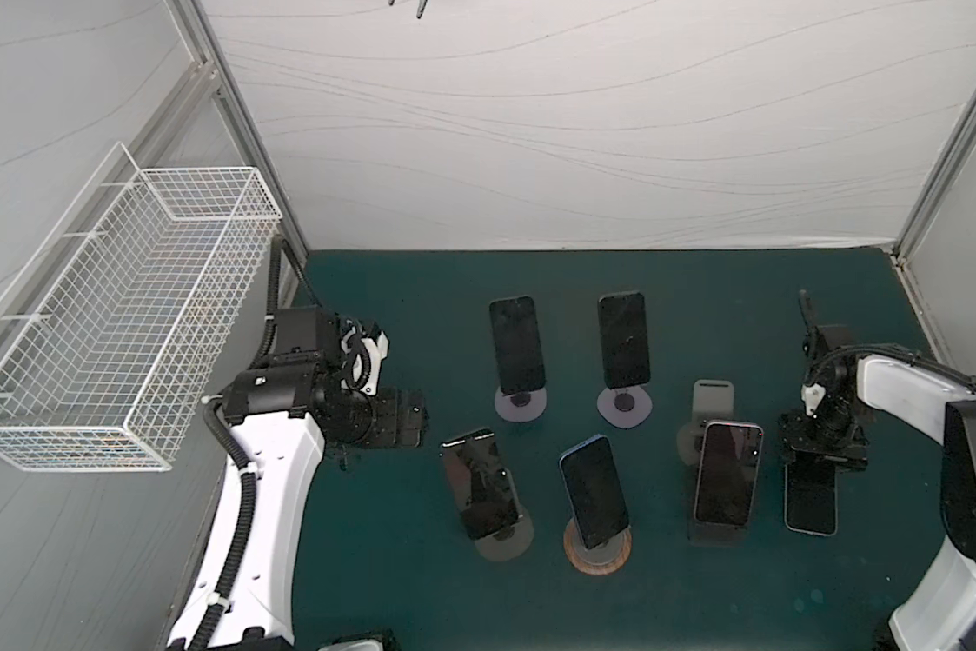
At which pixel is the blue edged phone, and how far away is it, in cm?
(590, 478), 78.4 cm
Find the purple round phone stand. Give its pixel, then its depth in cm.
(624, 408), 102.3 cm
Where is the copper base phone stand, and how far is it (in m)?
(607, 556), 0.863 m
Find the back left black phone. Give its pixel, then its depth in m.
(518, 349), 0.960 m
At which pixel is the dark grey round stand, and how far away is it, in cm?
(510, 543), 87.9 cm
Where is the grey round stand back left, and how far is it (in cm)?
(528, 407), 102.3 cm
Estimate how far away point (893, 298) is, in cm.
119.9
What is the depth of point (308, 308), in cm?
62.2
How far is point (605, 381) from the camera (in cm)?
97.2
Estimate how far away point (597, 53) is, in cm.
94.5
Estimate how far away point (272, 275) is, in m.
0.638
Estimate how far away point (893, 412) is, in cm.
67.3
